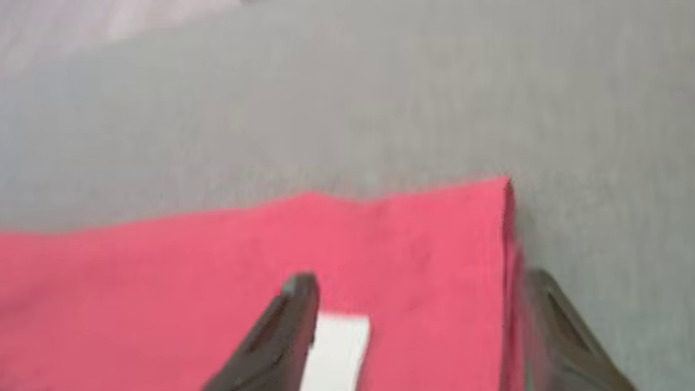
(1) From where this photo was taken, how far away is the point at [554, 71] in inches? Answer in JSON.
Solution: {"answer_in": 8.9}
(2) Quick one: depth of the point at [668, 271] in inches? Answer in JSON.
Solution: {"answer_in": 6.3}
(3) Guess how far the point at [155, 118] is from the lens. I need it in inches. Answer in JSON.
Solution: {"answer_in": 13.4}
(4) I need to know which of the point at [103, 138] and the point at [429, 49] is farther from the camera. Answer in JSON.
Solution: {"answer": "point at [103, 138]"}
